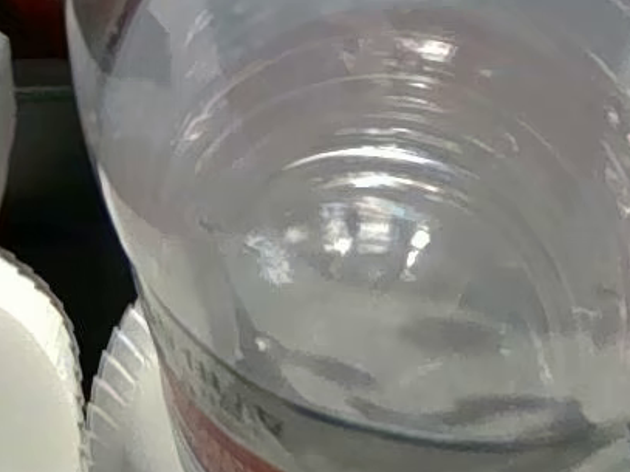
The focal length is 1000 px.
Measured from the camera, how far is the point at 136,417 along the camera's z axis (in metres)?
0.190

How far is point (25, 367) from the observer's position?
191 mm

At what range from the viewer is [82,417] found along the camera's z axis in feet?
0.614

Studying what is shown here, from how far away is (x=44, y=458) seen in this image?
0.610 ft

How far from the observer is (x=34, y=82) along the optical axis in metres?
0.166
